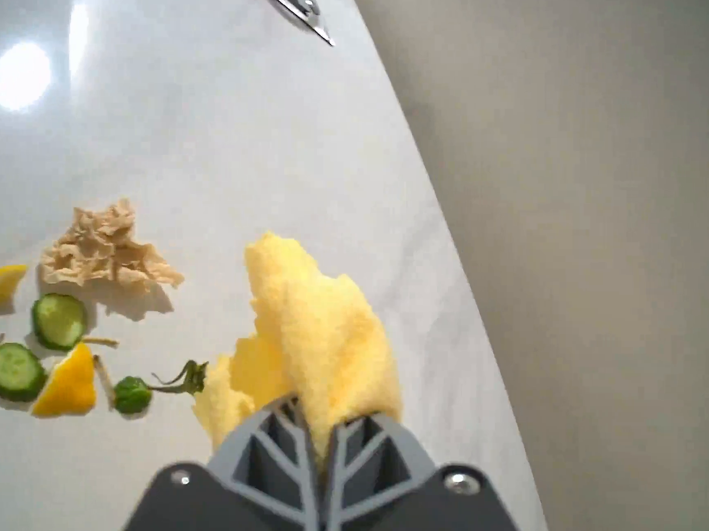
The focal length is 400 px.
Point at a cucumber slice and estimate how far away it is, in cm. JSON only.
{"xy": [58, 316], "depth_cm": 19.4}
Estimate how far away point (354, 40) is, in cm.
83.2
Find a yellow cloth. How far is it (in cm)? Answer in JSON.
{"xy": [317, 347], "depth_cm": 10.0}
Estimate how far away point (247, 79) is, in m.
0.43
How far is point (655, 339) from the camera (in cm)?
69.9
